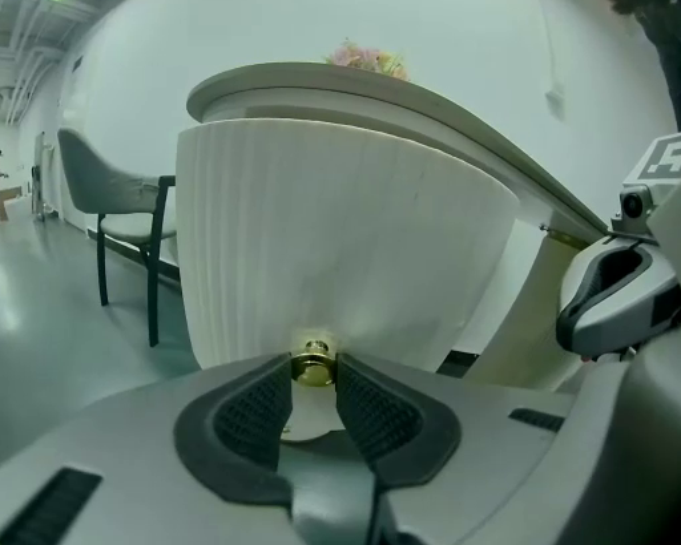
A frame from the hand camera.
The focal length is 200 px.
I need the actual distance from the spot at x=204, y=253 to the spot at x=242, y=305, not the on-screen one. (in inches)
1.6
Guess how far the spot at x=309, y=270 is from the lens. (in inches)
4.0
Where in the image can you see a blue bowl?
not found
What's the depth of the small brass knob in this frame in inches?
4.0
